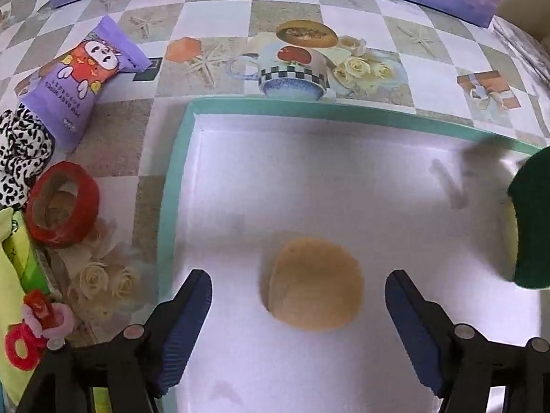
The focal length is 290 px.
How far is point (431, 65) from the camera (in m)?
0.230
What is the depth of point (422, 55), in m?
0.233
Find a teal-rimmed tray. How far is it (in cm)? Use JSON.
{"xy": [176, 177], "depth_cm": 13.6}
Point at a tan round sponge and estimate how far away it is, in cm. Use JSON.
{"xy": [315, 284], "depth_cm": 13.9}
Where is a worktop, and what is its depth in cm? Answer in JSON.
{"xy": [344, 13], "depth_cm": 23.6}
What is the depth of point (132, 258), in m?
0.145
